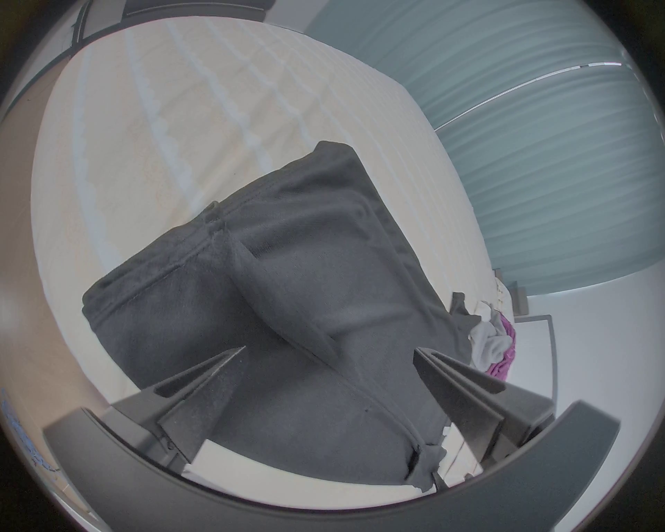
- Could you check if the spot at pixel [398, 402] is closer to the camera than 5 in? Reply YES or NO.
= NO
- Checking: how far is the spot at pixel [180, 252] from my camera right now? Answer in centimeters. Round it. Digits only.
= 9
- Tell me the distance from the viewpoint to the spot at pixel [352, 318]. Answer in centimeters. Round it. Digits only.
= 17
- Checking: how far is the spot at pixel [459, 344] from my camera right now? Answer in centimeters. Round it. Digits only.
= 34
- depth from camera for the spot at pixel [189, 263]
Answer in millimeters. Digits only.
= 94
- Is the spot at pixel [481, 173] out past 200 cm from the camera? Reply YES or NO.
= NO
